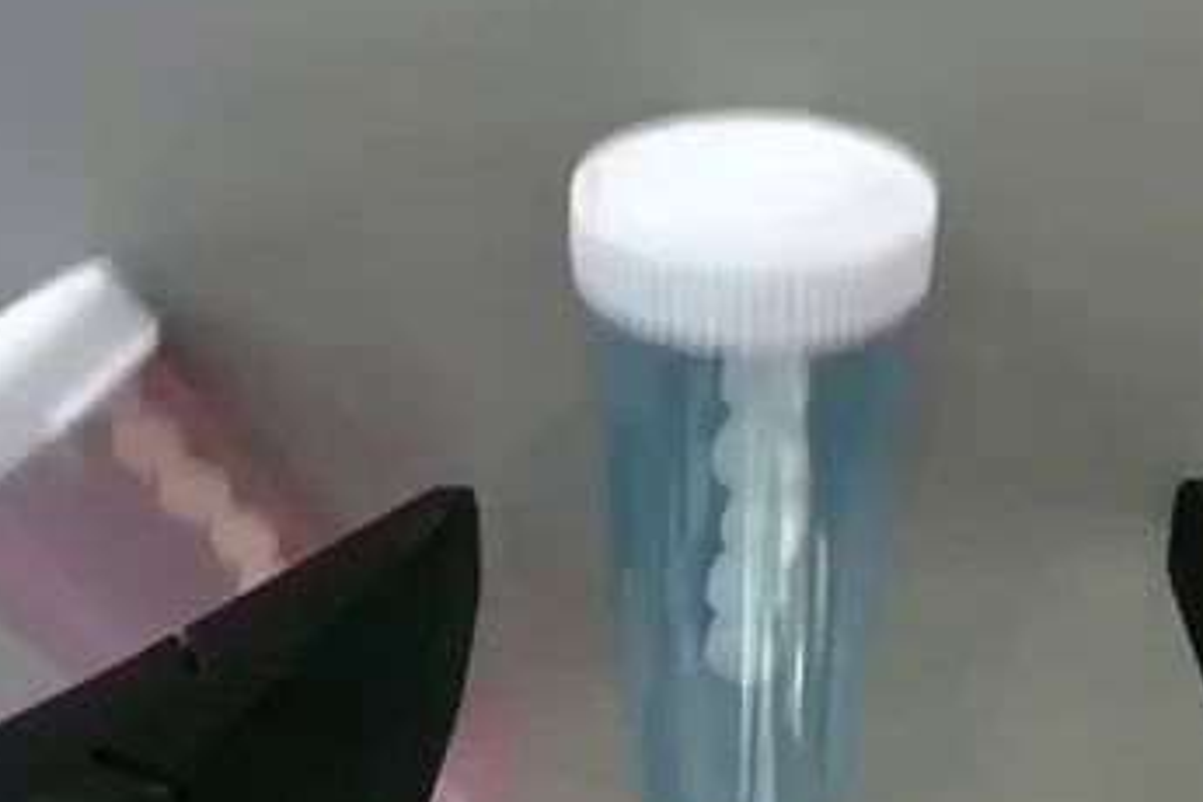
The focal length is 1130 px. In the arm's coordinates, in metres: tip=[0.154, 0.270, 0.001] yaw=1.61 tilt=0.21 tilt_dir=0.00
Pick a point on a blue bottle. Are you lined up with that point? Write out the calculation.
Blue bottle: pixel (747, 472)
Where the gripper would land: (855, 543)
Error right in the image ≈ -0.010 m
Error up in the image ≈ 0.015 m
Image right, in the arm's axes = (cos(yaw), sin(yaw)) = (cos(1.61), sin(1.61)) = (-0.039, 0.999)
Image up, in the arm's axes = (-sin(yaw), cos(yaw)) = (-0.999, -0.039)
Move = error right * image right + error up * image up = -0.010 * (-0.039, 0.999) + 0.015 * (-0.999, -0.039) = (-0.015, -0.011) m
Target = tip + move = (0.154, 0.270) + (-0.015, -0.011) = (0.139, 0.259) m
Distance to move = sqrt((-0.015)^2 + (-0.011)^2) = 0.019 m
Lined up (within 0.02 m)? 0.019 < 0.02, so yes
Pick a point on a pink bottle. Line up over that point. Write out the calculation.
Pink bottle: pixel (92, 486)
Where the gripper would land: (855, 543)
Error right in the image ≈ -0.063 m
Error up in the image ≈ 0.016 m
Image right, in the arm's axes = (cos(yaw), sin(yaw)) = (cos(1.61), sin(1.61)) = (-0.039, 0.999)
Image up, in the arm's axes = (-sin(yaw), cos(yaw)) = (-0.999, -0.039)
Move = error right * image right + error up * image up = -0.063 * (-0.039, 0.999) + 0.016 * (-0.999, -0.039) = (-0.014, -0.064) m
Target = tip + move = (0.154, 0.270) + (-0.014, -0.064) = (0.140, 0.206) m
Distance to move = sqrt((-0.014)^2 + (-0.064)^2) = 0.066 m
Already lined up (within 0.02 m)? 0.066 >= 0.02, so no
